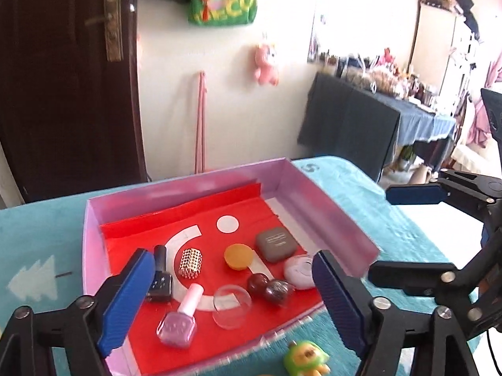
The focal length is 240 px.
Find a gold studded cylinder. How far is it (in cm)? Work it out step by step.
Position in the image: (189, 270)
Endpoints: (187, 278), (194, 248)
Size in the image = √((194 - 187)² + (278 - 248)²) = 31 px
Actual size ≈ 3.7 cm
Depth = focal length · actual size / size in the image = 240 · 3.7 / 31 = 28.6 cm
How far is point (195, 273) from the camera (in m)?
0.274
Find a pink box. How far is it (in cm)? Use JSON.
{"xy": [320, 225], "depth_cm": 34.9}
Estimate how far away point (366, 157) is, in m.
1.182
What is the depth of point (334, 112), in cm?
132.6
